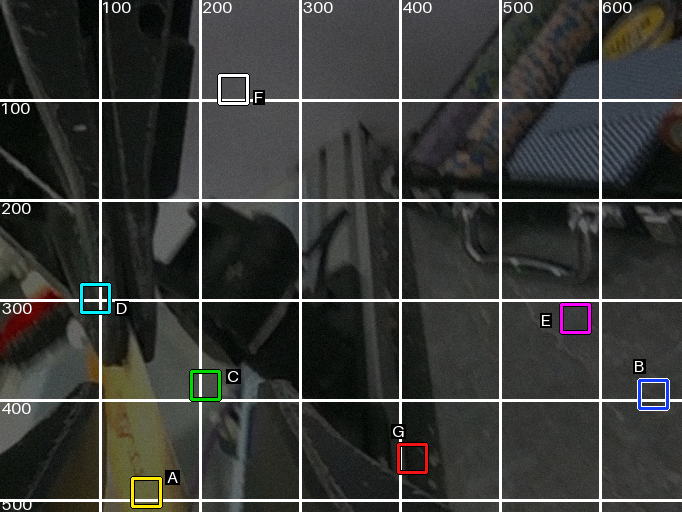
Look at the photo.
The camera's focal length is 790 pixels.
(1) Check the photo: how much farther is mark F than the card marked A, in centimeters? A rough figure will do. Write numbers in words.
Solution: Sixty-one centimetres
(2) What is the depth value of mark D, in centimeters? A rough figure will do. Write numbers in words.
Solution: Seventeen centimetres
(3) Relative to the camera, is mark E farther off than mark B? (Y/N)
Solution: Y
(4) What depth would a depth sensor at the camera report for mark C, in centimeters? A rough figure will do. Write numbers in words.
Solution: Sixty-six centimetres
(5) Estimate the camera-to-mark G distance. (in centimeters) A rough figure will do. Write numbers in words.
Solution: Forty-seven centimetres
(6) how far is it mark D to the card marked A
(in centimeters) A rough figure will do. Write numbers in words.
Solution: Four centimetres
